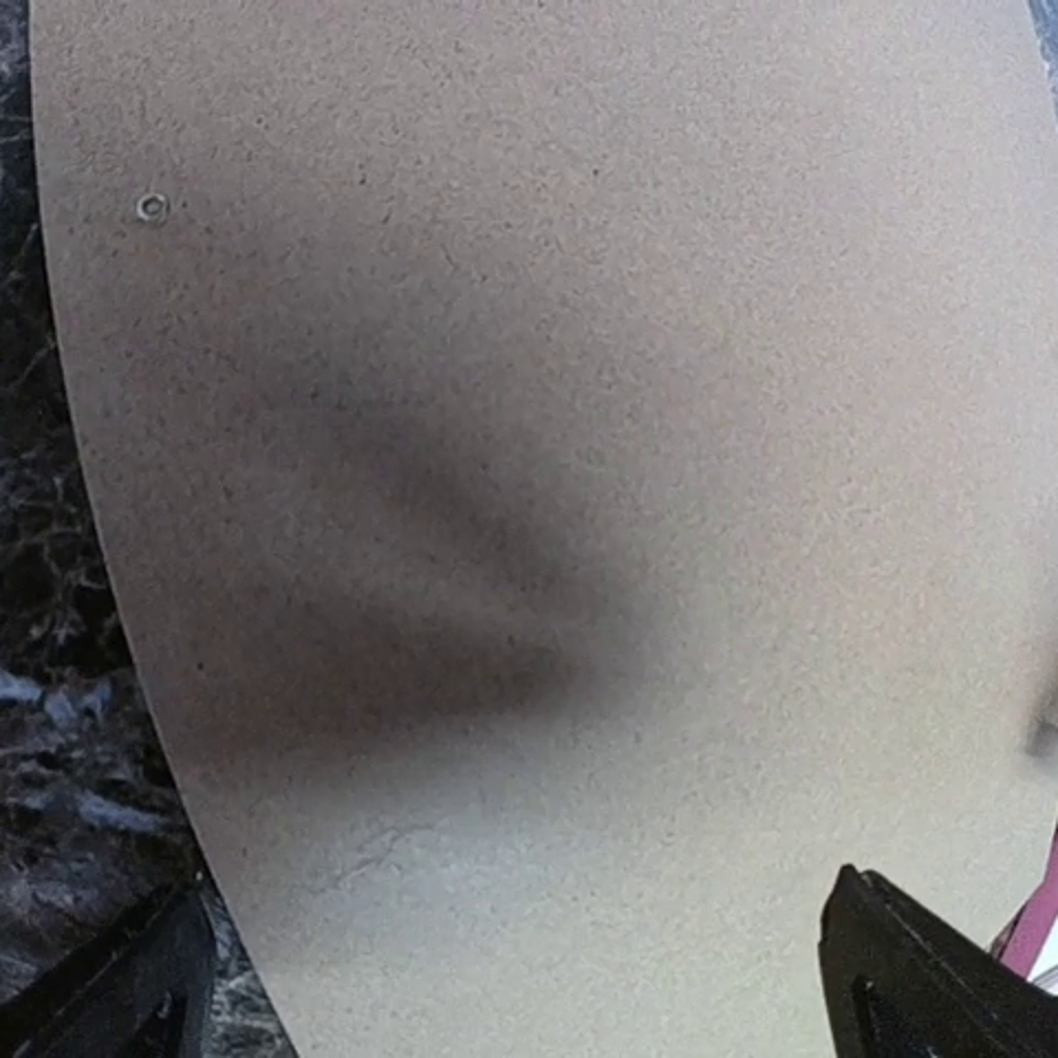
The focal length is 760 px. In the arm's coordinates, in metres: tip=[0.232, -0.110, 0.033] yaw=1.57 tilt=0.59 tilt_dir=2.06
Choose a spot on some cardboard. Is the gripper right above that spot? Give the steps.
Cardboard: at (580, 384)
Spot straight below the gripper: (449, 861)
Offset right in the image ≈ 0.024 m
Offset up in the image ≈ 0.072 m
Image right, in the arm's axes = (cos(yaw), sin(yaw)) = (cos(1.57), sin(1.57)) = (0.001, 1.000)
Image up, in the arm's axes = (-sin(yaw), cos(yaw)) = (-1.000, 0.001)
Move = offset right × image right + offset up × image up = 0.024 × (0.001, 1.000) + 0.072 × (-1.000, 0.001) = (-0.072, 0.024) m
Target = tip + move = (0.232, -0.110) + (-0.072, 0.024) = (0.160, -0.086) m
Distance to move = √((-0.072)² + 0.024²) = 0.076 m
Lined up (within 0.02 m)? 0.076 ≥ 0.02, so no
